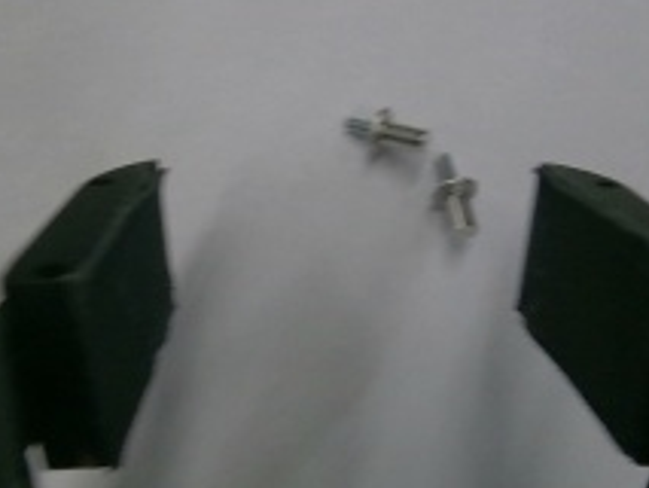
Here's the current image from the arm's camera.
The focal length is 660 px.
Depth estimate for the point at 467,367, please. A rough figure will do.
5in
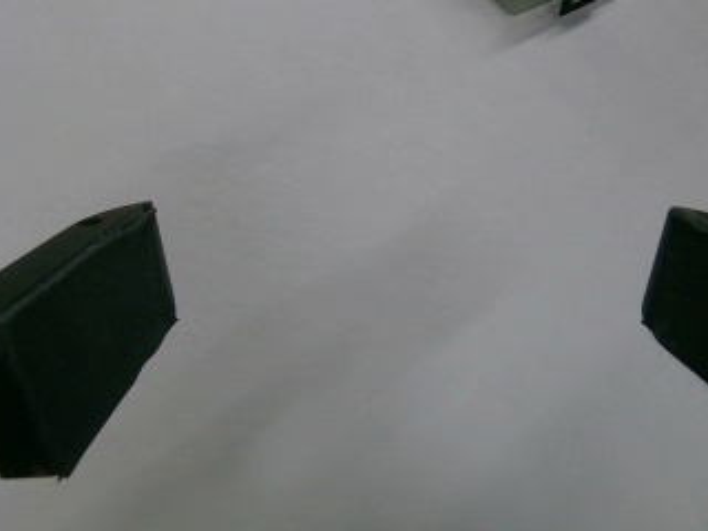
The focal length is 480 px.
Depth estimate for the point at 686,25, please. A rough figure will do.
10in
